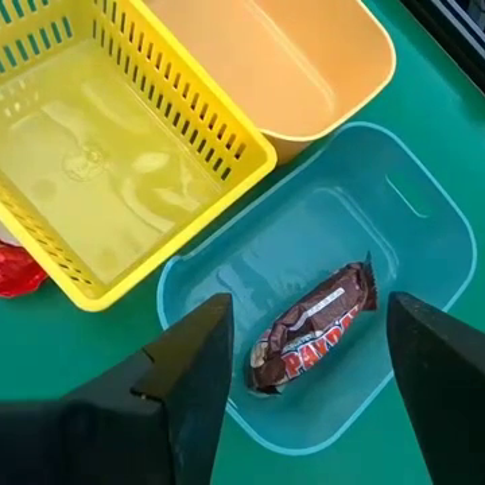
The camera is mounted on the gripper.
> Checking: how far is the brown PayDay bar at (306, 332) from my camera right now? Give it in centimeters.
22 centimeters, roughly.
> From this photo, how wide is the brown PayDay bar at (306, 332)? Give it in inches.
I'd estimate 1 inch.
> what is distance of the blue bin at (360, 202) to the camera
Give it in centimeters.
28 centimeters from the camera.
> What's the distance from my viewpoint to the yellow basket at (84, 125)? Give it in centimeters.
25 centimeters, roughly.
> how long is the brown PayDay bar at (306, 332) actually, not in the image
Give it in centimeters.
close to 9 centimeters
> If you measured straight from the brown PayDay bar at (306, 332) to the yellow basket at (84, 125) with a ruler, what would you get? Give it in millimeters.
approx 167 millimeters
